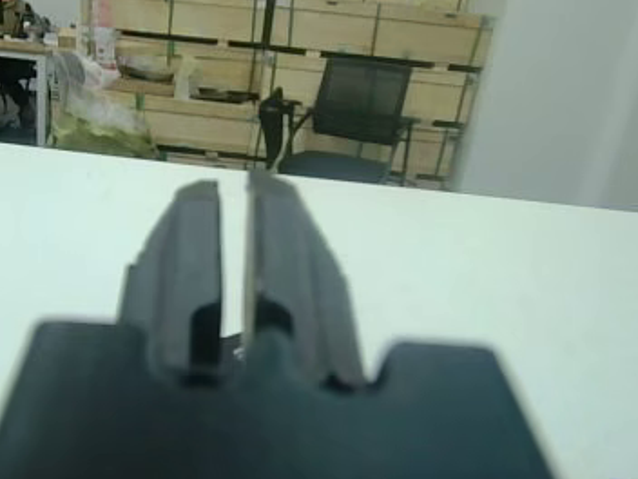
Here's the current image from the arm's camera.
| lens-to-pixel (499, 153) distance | 2.75 m |
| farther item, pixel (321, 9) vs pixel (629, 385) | Pixel (321, 9) |
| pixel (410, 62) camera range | 2.88 m |
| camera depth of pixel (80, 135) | 2.29 m |
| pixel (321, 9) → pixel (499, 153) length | 1.17 m |
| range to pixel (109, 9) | 2.82 m |
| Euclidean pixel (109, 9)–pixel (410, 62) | 1.66 m |
